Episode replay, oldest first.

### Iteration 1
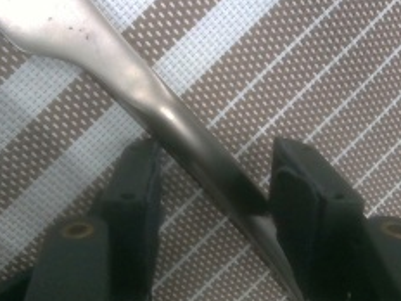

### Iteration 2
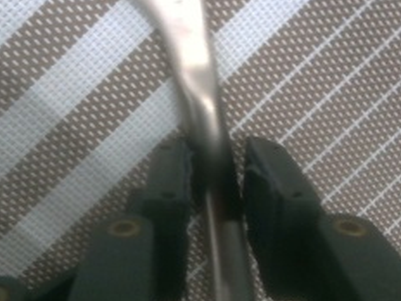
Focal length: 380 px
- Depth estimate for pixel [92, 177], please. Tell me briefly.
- The camera sees pixel [92, 177] at a depth of 0.105 meters.
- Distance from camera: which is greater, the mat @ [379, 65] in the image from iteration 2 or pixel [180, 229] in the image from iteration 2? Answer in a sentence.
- Given the mat @ [379, 65] in the image from iteration 2 and pixel [180, 229] in the image from iteration 2, the farther one from the lens is the mat @ [379, 65] in the image from iteration 2.
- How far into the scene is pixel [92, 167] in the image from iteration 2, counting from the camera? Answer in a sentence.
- The distance between the camera and pixel [92, 167] in the image from iteration 2 comes out to 0.104 meters.
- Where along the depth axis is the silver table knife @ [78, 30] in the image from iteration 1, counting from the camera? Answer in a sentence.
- Relative to the camera, the silver table knife @ [78, 30] in the image from iteration 1 sits at a depth of 0.091 meters.
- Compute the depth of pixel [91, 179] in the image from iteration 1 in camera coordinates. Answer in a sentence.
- The range from the camera to pixel [91, 179] in the image from iteration 1 is 0.105 meters.
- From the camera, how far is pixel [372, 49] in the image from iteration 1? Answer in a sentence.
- From the lens, pixel [372, 49] in the image from iteration 1 is about 0.119 meters away.
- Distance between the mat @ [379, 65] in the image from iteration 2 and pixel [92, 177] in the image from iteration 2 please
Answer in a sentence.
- Taking depth into account, the mat @ [379, 65] in the image from iteration 2 and pixel [92, 177] in the image from iteration 2 are 0.091 meters apart.
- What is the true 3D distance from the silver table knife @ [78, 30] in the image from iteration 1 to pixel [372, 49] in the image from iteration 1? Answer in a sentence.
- The 3D distance between the silver table knife @ [78, 30] in the image from iteration 1 and pixel [372, 49] in the image from iteration 1 comes to 0.089 meters.
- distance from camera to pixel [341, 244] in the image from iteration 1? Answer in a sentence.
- The depth of pixel [341, 244] in the image from iteration 1 is 0.072 meters.
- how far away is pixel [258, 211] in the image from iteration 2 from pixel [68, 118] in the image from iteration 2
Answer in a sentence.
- Between pixel [68, 118] in the image from iteration 2 and pixel [258, 211] in the image from iteration 2, the distance is 0.055 meters.
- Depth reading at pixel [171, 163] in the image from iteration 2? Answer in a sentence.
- The z-distance from the camera to pixel [171, 163] in the image from iteration 2 is 0.082 meters.
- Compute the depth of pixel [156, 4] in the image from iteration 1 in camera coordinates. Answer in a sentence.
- From where the picture was taken, pixel [156, 4] in the image from iteration 1 is about 0.098 meters away.
